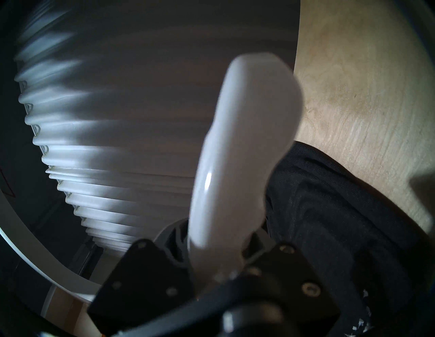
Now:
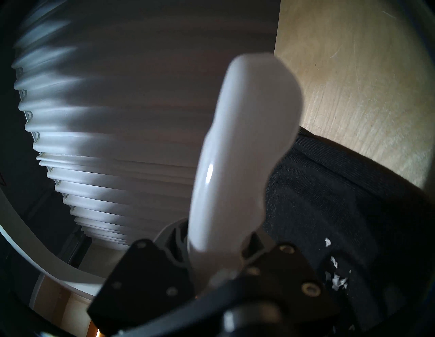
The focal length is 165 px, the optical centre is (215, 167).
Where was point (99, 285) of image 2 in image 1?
hidden
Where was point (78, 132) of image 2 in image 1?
[87, 146]
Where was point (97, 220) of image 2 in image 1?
[108, 231]
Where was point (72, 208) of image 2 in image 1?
[83, 219]
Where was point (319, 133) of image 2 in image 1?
[361, 176]
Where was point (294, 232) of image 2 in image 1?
[328, 273]
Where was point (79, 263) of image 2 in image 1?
[91, 274]
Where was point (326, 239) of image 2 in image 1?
[364, 288]
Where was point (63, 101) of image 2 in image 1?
[70, 115]
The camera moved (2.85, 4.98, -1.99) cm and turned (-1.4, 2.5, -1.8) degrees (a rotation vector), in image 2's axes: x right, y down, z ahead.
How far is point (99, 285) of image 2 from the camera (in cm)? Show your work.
Match in image 1: hidden, so can't triangulate
Depth by eye ~ 140.2 cm
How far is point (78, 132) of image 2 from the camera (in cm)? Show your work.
Match in image 1: (87, 146)
Lens distortion: too large to triangulate
Depth by eye ~ 127.7 cm
